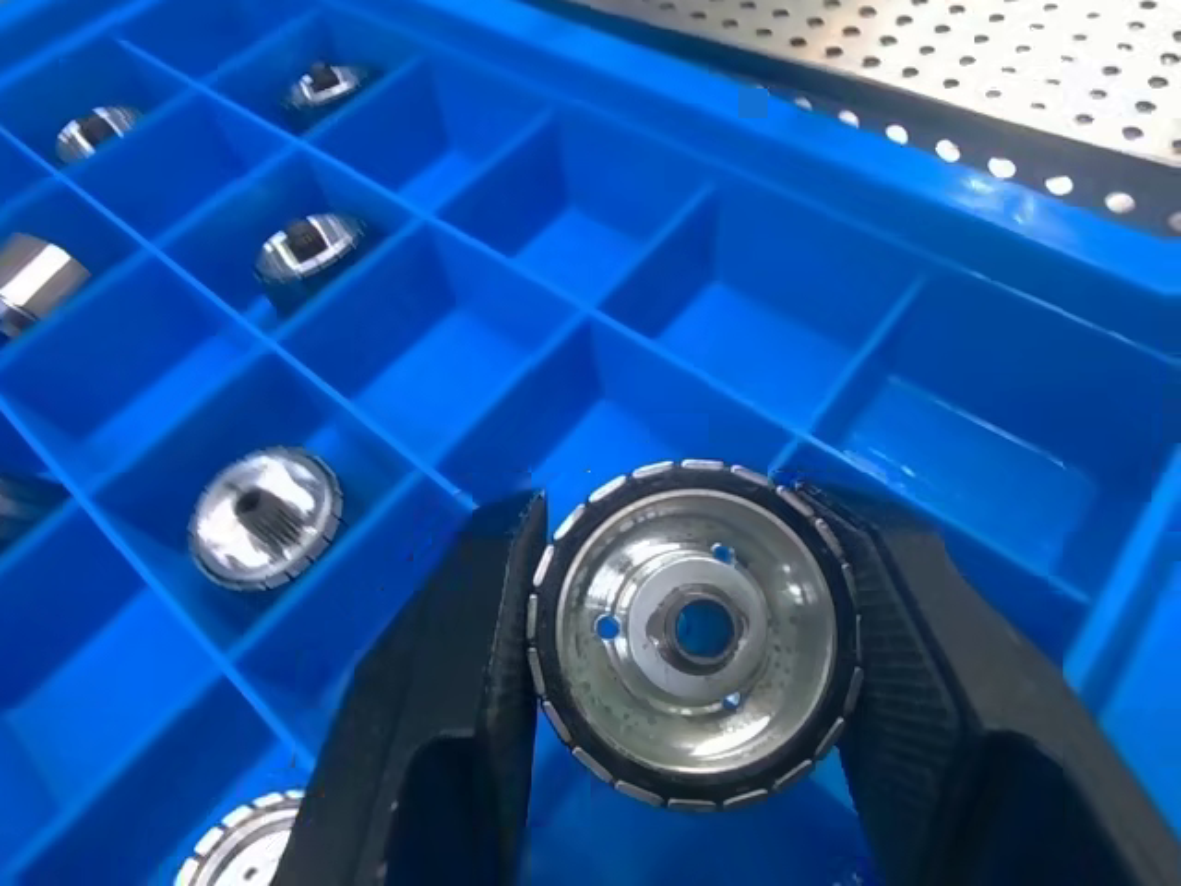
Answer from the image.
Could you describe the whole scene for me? Two dark gripper fingers hold a round, silver metal part with a hole in its center and a segmented rim. Below is a blue plastic tray divided into compartments, some empty and some holding shiny metal pieces. A perforated metal surface is visible at the top right.
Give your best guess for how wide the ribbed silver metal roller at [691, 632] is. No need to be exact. ~0.04 meters
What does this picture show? A dark gripper holds a round metal part with a notched rim above a blue compartmented tray containing other shiny metal parts.
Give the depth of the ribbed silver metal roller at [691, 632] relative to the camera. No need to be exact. ~0.08 meters
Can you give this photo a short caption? Gripper holding a round metal part
